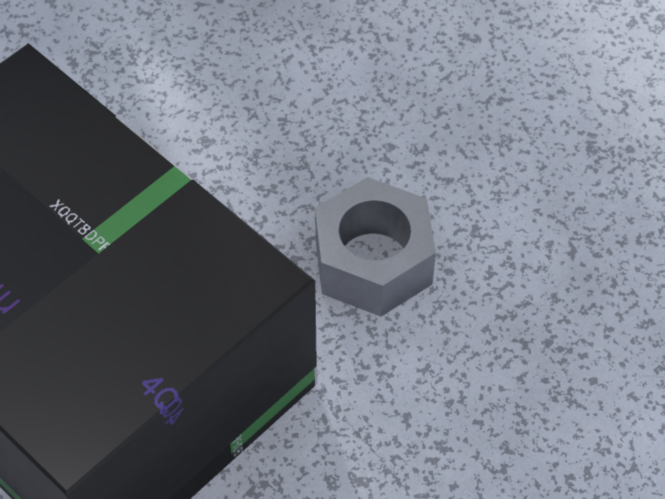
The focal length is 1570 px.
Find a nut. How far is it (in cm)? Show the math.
Pixel: (378, 217)
Edge pixels: (367, 177), (383, 314)
Size in pixels = √((383 - 367)² + (314 - 177)²) = 138 px
True size ≈ 4.0 cm
Distance = focal length · true size / size in pixels = 1570 · 4.0 / 138 = 45.5 cm
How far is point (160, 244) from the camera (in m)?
0.392
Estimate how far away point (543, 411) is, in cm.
42.9
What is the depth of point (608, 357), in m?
0.438
